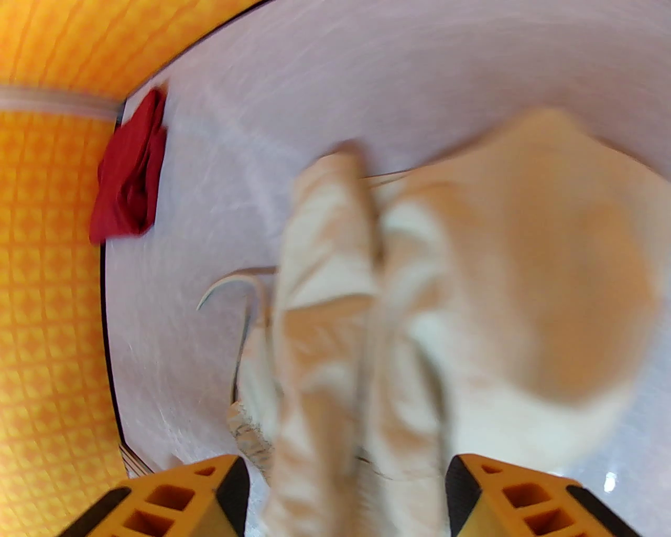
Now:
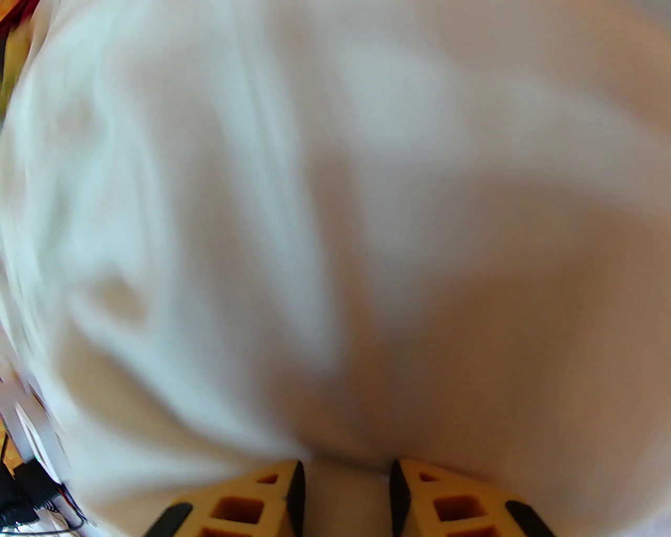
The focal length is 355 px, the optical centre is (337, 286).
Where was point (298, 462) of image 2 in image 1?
on the gripper
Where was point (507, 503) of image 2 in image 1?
on the gripper
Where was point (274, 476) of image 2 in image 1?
on the gripper
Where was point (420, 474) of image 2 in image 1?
on the gripper
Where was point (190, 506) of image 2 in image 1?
on the gripper
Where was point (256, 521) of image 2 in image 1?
on the gripper
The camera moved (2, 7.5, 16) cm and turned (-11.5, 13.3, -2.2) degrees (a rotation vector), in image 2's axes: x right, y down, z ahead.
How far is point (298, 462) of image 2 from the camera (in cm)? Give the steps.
Same point in image 1: it moves with the camera, so can't triangulate
Estimated depth ~ 8.2 cm
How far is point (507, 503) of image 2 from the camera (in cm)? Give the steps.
Same point in image 1: it moves with the camera, so can't triangulate
Estimated depth ~ 6.0 cm
